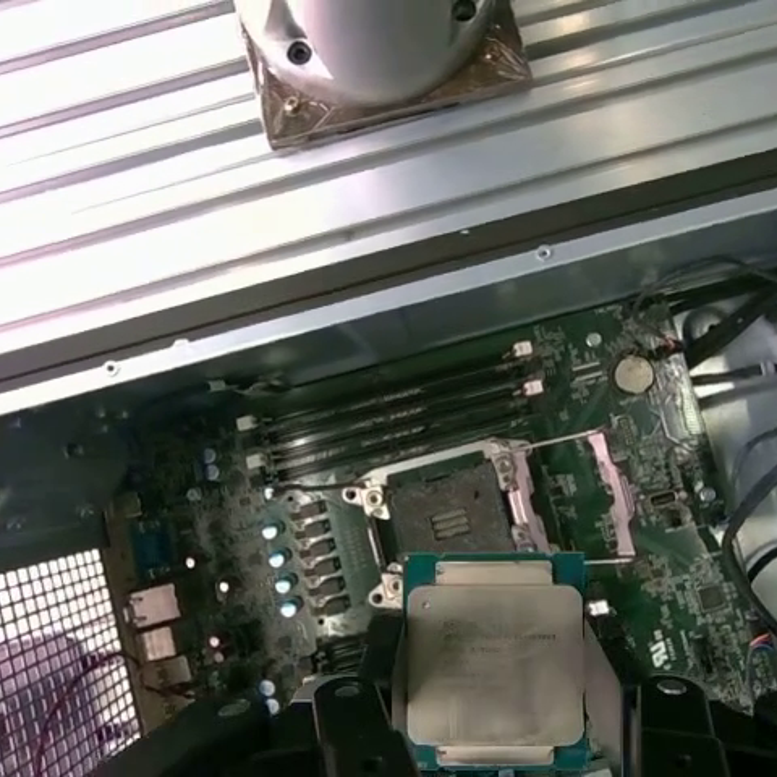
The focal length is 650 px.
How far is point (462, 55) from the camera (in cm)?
36.1
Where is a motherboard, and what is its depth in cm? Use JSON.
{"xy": [274, 509], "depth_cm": 34.1}
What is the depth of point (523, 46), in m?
0.38
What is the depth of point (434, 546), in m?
0.33
